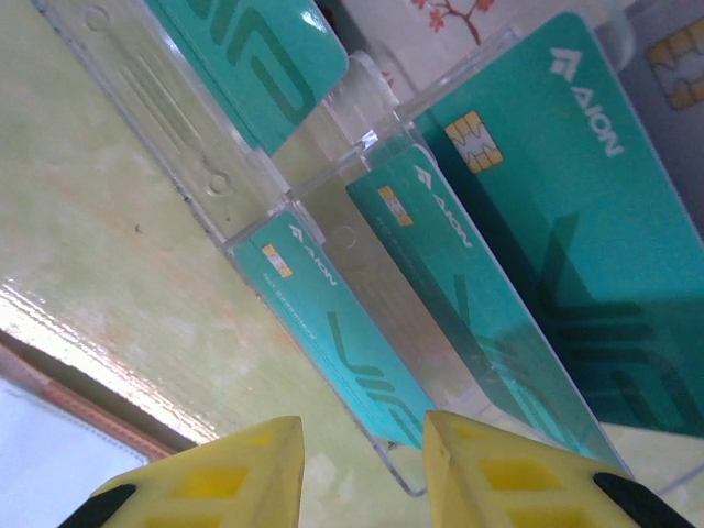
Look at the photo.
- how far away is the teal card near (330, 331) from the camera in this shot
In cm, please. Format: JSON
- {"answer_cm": 13}
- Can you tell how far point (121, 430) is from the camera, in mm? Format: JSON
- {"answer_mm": 151}
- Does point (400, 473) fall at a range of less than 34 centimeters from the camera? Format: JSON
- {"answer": true}
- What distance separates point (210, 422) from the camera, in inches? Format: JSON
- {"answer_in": 6}
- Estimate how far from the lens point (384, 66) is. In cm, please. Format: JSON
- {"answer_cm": 9}
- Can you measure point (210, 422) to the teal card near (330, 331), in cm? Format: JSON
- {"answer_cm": 7}
